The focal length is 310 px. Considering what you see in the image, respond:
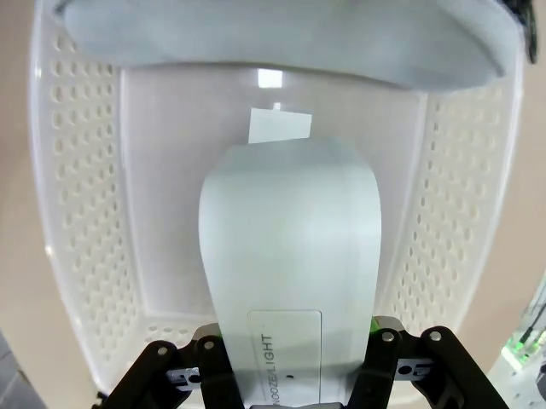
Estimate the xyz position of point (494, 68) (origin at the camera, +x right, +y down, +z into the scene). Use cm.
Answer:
(10.0, -6.4, 10.4)

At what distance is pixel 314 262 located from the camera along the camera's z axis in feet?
0.26

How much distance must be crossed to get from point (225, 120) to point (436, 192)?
0.13m

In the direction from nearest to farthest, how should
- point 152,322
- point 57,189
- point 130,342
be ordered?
point 57,189 → point 130,342 → point 152,322

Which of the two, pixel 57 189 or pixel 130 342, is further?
pixel 130 342

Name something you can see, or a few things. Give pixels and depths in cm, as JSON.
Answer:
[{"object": "basket floor", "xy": [171, 212], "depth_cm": 19.1}, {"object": "white label", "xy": [280, 126], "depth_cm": 17.3}, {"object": "box", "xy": [188, 128], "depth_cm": 17.3}]

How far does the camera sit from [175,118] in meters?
0.17

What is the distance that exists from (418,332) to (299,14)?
0.19m

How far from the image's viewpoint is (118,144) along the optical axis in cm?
16.9

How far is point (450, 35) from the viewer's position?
0.10m

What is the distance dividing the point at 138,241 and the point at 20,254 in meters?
0.12

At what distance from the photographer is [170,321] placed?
0.21 metres

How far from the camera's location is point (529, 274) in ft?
0.75

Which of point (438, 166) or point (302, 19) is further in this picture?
point (438, 166)

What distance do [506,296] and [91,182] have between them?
1.162 ft

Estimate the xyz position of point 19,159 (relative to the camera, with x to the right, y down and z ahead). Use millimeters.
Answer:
(-190, -37, 174)

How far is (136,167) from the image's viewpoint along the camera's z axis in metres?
0.18

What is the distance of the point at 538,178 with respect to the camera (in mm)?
193
